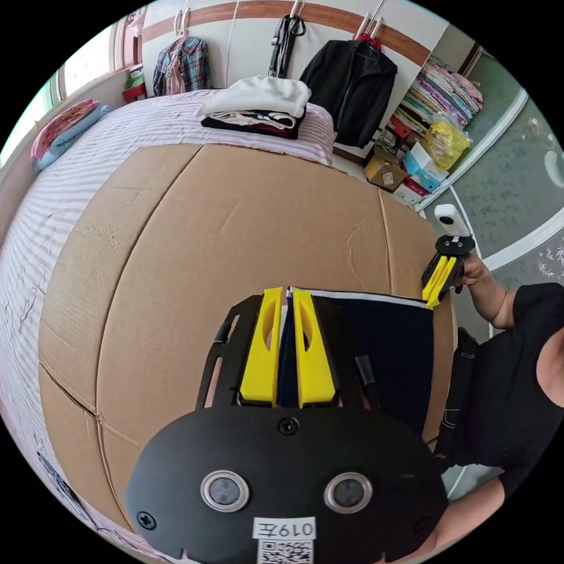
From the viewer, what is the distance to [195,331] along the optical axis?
0.379 m

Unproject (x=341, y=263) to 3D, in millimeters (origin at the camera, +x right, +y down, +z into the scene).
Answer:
(171, -56, 487)

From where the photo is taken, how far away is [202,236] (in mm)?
462

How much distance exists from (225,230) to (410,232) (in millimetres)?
738

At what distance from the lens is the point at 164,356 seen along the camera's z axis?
34.4 centimetres

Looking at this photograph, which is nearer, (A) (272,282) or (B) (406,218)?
(A) (272,282)

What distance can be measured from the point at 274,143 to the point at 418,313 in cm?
92.8

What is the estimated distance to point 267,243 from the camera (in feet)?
1.550

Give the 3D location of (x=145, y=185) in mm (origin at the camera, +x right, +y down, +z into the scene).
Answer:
(-526, -379, 494)

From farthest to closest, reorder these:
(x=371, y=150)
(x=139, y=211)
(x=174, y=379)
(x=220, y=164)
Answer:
(x=371, y=150) → (x=220, y=164) → (x=139, y=211) → (x=174, y=379)

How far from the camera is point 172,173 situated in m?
0.529

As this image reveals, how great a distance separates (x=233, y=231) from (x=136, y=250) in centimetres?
30.7

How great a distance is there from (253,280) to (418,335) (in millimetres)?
537

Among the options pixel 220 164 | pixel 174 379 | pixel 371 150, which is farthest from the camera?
pixel 371 150

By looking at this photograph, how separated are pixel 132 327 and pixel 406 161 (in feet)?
11.930

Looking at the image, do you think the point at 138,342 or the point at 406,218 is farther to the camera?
the point at 406,218

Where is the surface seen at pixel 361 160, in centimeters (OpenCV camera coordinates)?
(129.5, -200.1, 230.5)

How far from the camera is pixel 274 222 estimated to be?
501 millimetres

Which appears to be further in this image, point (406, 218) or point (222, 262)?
point (406, 218)

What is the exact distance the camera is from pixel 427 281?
506 mm

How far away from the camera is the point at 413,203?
2357 millimetres

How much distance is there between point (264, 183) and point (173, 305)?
1.572 ft

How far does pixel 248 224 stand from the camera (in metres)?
0.490
